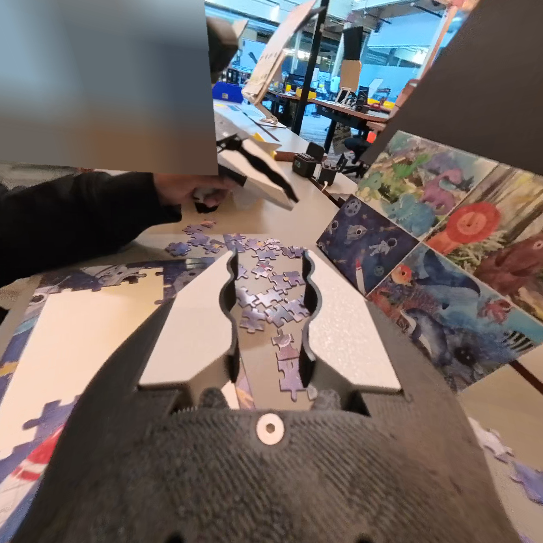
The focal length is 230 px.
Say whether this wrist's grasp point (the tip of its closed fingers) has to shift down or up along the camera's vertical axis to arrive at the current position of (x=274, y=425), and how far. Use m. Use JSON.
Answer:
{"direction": "down", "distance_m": 0.050}

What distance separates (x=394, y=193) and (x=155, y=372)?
0.383 metres

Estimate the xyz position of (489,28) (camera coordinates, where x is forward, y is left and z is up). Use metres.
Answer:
(0.309, -0.296, 0.330)

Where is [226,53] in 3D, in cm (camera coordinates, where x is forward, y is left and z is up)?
(21.5, 4.3, 20.6)

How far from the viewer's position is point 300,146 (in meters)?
0.983

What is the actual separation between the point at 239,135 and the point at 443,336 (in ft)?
1.142

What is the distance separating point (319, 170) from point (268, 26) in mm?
5885

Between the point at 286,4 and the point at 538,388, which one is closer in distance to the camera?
the point at 538,388

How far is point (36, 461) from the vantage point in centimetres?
16.7

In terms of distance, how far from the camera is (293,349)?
26.9cm

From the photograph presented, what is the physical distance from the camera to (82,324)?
0.823 ft

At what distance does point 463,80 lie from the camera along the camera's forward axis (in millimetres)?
324

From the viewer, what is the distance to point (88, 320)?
0.839 feet

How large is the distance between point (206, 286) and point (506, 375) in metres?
0.401

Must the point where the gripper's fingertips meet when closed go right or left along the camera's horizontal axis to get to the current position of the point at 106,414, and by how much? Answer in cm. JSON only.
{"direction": "left", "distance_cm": 4.0}

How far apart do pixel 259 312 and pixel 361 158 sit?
34.5 centimetres

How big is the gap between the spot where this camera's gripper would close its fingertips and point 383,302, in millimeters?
250

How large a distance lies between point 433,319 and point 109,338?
14.81 inches

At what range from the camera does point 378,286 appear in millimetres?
341

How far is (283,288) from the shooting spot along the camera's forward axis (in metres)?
0.345

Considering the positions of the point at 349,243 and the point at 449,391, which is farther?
the point at 349,243

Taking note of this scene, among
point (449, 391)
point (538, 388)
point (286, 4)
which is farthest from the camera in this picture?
point (286, 4)

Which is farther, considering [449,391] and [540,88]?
[540,88]

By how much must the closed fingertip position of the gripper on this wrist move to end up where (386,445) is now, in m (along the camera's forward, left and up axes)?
(-0.105, -0.024, -0.051)

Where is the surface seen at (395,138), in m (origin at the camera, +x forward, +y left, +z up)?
(0.354, -0.193, 0.207)

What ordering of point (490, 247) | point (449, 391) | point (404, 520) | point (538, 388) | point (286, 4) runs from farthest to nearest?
point (286, 4)
point (538, 388)
point (490, 247)
point (449, 391)
point (404, 520)

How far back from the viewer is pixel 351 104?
2550mm
